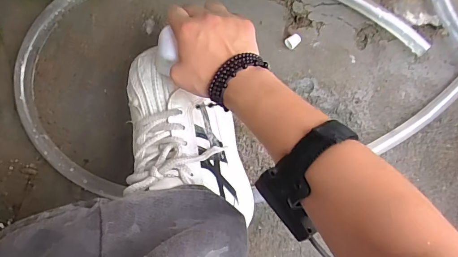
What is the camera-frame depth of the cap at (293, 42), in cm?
51.8
